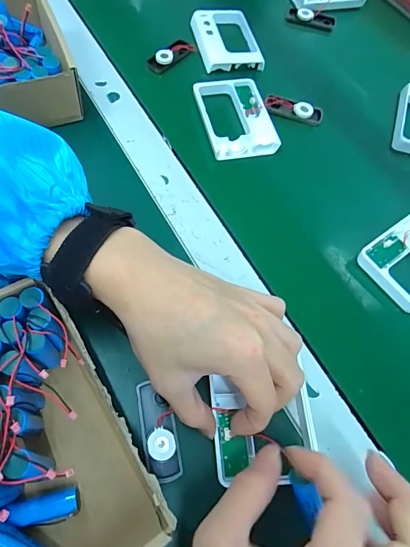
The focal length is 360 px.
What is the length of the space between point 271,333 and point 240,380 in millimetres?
35

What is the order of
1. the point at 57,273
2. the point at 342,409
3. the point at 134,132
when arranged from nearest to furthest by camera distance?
the point at 57,273 → the point at 342,409 → the point at 134,132

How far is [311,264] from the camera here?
348mm

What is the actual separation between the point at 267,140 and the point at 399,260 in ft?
0.539

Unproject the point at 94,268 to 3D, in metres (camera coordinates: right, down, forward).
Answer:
(-0.064, -0.002, 0.193)

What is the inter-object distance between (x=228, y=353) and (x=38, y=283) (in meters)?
0.124

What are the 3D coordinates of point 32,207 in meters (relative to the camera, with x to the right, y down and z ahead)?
(-0.096, -0.035, 0.185)

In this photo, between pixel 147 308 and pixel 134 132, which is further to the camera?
pixel 134 132

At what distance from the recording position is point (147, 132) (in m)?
0.354

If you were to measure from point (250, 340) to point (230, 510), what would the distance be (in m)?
0.088

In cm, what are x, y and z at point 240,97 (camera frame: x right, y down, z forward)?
(3.2, -18.9, 39.9)

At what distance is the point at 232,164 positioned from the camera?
0.366m

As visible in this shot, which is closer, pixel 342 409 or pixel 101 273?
pixel 101 273

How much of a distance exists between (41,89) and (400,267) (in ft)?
1.134

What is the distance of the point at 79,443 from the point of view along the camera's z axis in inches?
8.85

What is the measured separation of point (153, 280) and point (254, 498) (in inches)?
4.95

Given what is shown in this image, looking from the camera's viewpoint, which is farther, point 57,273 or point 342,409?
point 342,409

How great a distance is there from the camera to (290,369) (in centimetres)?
21.8

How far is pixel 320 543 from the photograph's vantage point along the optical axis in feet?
0.535

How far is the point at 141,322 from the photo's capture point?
19.1 cm

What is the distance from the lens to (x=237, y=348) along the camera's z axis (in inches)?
7.44

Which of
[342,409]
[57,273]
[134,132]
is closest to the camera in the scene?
[57,273]

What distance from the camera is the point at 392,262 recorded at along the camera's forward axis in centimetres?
33.0
